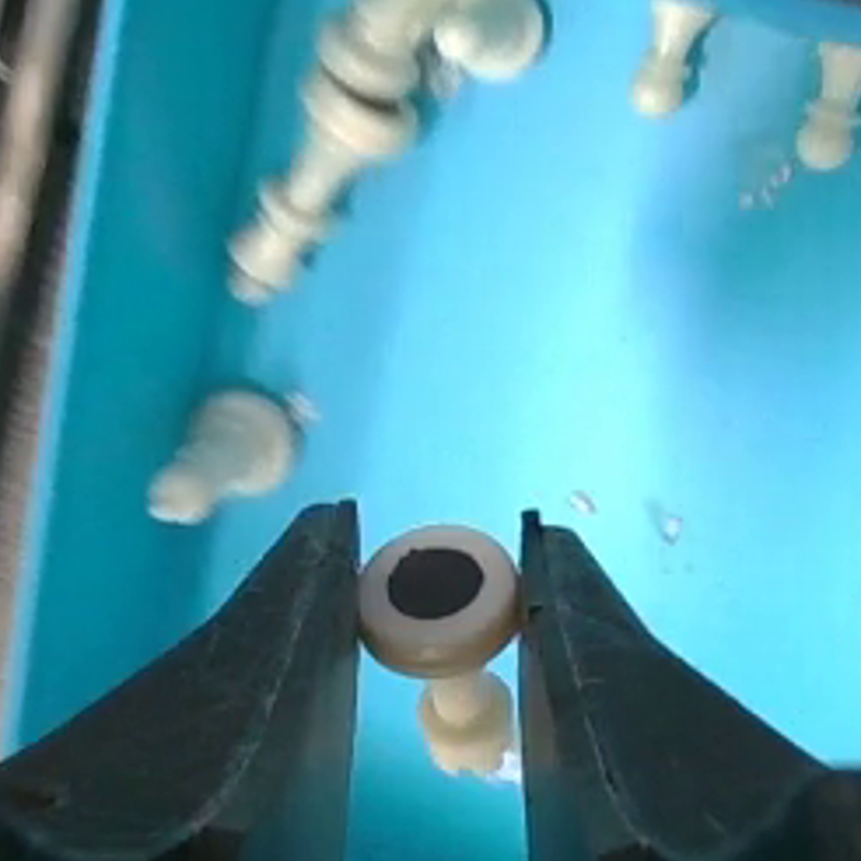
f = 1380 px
**Does the white pawn seen at (236, 449) measure wider than 0.8 cm?**
yes

**If the blue tray seen at (845, 421) were picked up and set down at the white pawn seen at (236, 449), which way would it have moved across the image: left or right?**
left

**With the white pawn seen at (236, 449) as reference, answer right or left: where is the off-white pawn seen at (820, 148) in the image?**
right

**In image coordinates, must the off-white pawn seen at (820, 148) move up or down to reach the blue tray seen at (845, 421)?**
down

